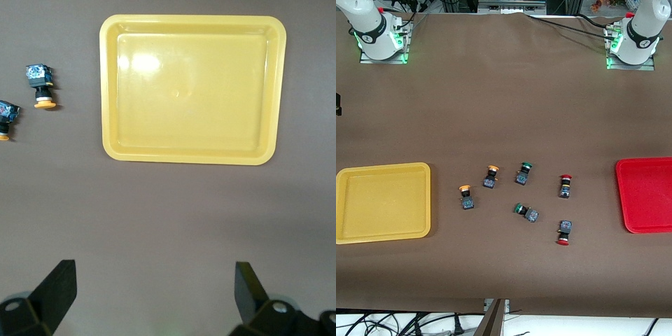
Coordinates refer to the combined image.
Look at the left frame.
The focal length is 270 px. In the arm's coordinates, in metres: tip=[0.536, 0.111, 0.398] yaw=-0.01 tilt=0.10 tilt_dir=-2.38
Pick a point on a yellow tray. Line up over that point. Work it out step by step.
Yellow tray: pixel (191, 87)
Spot straight below the gripper: (182, 162)
Offset right in the picture ≈ 0.022 m
Offset up in the picture ≈ 0.147 m
Picture right, in the arm's axes = (cos(yaw), sin(yaw)) = (cos(-0.01), sin(-0.01)) = (1.000, -0.010)
Picture up, in the arm's axes = (-sin(yaw), cos(yaw)) = (0.010, 1.000)
Move = offset right × picture right + offset up × picture up = 0.022 × (1.000, -0.010) + 0.147 × (0.010, 1.000) = (0.023, 0.147) m
Goal = tip + move = (0.536, 0.111) + (0.023, 0.147) = (0.559, 0.258) m
Length of the move = √(0.023² + 0.147²) = 0.149 m
Lined up to begin with (within 0.02 m)? 0.149 ≥ 0.02, so no
